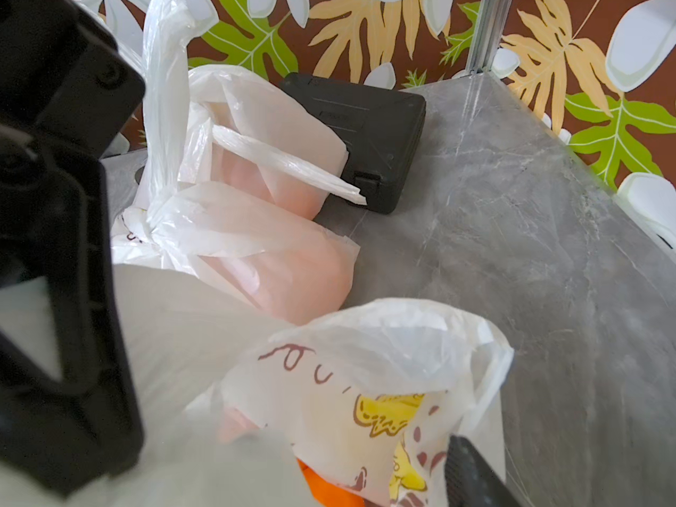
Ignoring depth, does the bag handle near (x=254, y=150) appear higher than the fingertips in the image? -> Yes.
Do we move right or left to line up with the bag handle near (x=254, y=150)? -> Left, I think.
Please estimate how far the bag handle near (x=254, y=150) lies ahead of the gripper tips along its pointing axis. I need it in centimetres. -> Looks like 27.3 cm.
